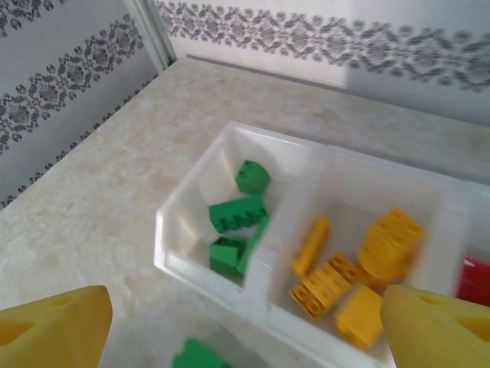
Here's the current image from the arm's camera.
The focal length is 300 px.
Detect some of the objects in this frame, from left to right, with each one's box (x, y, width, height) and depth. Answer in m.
white plastic tray: [154, 123, 336, 245], 0.287 m
green toy block: [208, 195, 59, 38], 0.335 m
green toy block: [209, 237, 38, 37], 0.313 m
green toy block: [235, 160, 35, 35], 0.368 m
green toy block: [237, 217, 32, 57], 0.299 m
yellow toy block: [290, 262, 61, 56], 0.279 m
yellow toy block: [292, 217, 38, 63], 0.291 m
yellow toy block: [328, 252, 33, 32], 0.283 m
yellow toy block: [335, 285, 48, 65], 0.246 m
yellow toy block: [358, 209, 65, 78], 0.244 m
red toy block: [457, 258, 33, 49], 0.249 m

